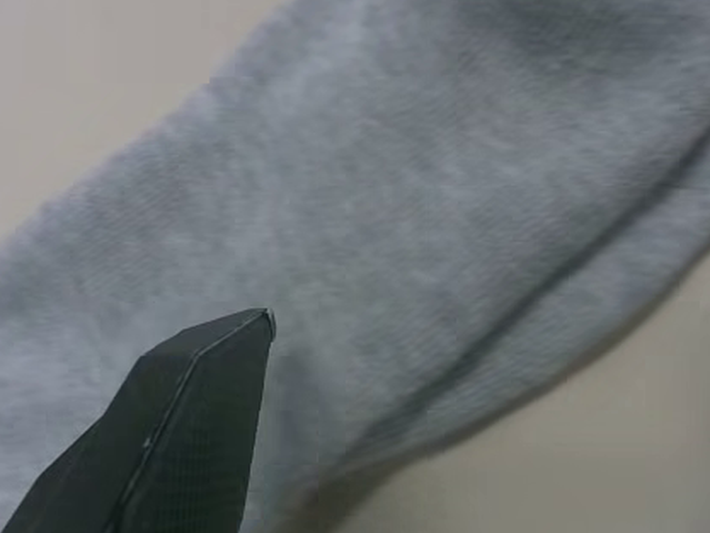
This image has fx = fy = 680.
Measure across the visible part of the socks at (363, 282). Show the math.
Physical size ~ 8.2 cm
Endpoints: (221, 68), (465, 435)
Size in the image = sqrt((465 - 221)**2 + (435 - 68)**2) = 441 px
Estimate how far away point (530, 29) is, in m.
0.108
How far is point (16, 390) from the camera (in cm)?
11.9
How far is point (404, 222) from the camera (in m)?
0.111
